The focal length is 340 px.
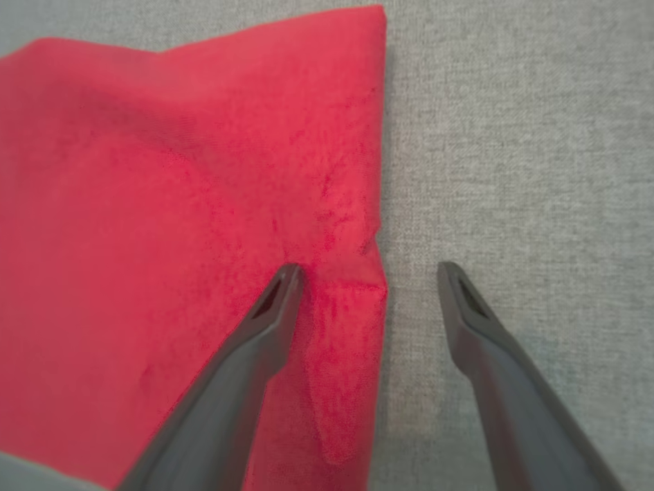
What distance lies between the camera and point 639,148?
0.298ft

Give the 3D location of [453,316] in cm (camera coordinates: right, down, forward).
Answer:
(3.2, 1.8, 8.4)

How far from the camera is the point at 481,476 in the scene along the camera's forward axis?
99mm

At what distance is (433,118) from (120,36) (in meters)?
0.160

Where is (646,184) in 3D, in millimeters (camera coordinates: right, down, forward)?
(92, -18, 89)

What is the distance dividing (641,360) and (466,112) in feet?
0.293

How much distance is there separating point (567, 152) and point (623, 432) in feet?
0.268

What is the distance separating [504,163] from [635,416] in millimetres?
81

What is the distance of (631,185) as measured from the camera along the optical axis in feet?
0.296

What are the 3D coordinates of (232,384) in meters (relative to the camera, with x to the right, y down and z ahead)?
(-0.018, 0.027, 0.069)

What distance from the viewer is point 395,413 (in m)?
0.107

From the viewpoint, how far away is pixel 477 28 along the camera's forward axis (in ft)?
0.366

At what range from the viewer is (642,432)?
0.277 feet

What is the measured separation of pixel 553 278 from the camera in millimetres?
94

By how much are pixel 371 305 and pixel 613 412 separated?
0.074m

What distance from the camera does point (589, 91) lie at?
0.318ft

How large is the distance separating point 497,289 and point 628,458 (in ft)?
0.190

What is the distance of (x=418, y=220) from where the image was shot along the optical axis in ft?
0.357
